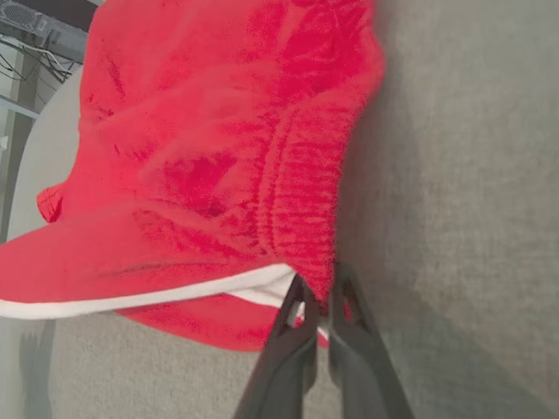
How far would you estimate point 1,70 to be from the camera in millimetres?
1491

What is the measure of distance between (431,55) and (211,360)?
0.15 metres

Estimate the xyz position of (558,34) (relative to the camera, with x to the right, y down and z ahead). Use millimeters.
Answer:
(75, -47, 94)

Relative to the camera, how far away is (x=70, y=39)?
111.9 cm

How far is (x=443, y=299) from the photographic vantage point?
10.3cm

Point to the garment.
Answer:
(226, 126)

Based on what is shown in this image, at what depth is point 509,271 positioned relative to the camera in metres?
0.09

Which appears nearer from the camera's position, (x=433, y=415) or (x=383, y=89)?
(x=433, y=415)

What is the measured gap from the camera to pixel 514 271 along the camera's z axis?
3.60 inches

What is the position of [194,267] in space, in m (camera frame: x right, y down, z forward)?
(-0.030, 0.021, 0.141)

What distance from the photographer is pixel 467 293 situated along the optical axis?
99 mm

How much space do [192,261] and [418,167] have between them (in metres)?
0.09

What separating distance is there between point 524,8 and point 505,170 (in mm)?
49

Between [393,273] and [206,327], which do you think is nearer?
[393,273]

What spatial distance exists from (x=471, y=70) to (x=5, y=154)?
6.463 ft

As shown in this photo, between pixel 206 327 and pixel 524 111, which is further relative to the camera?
pixel 206 327

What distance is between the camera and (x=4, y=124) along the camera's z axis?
5.413 ft

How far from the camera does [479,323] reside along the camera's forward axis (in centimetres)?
9.5
